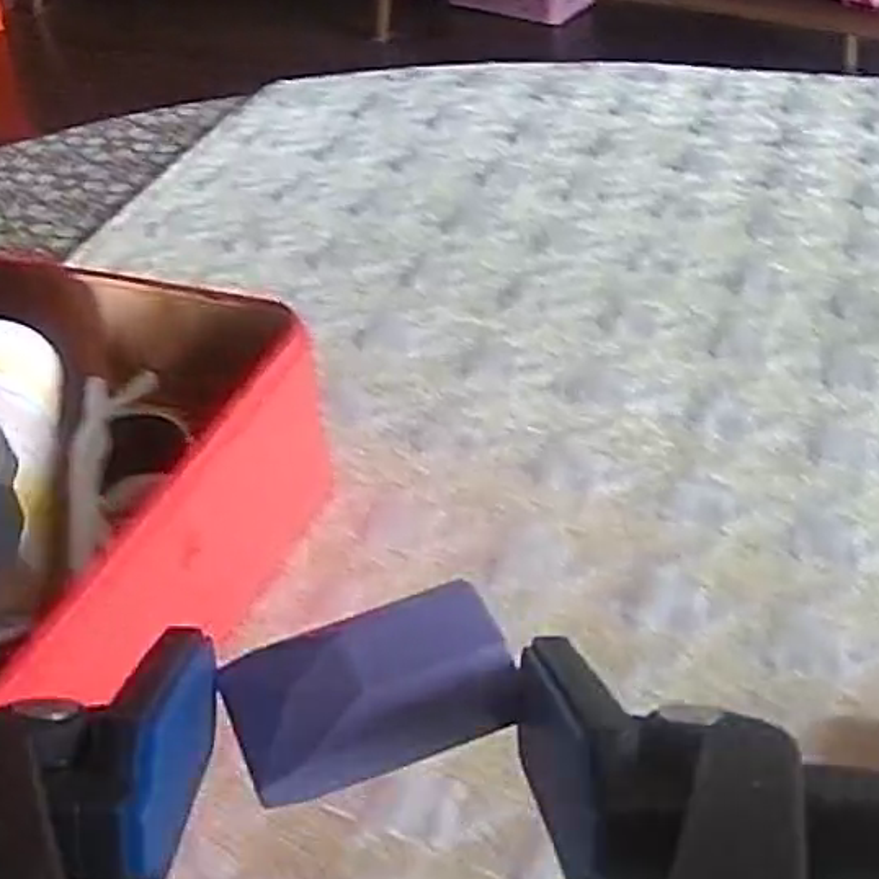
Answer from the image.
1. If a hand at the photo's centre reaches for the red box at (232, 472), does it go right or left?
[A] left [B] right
A
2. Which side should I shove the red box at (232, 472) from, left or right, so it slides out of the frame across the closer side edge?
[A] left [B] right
B
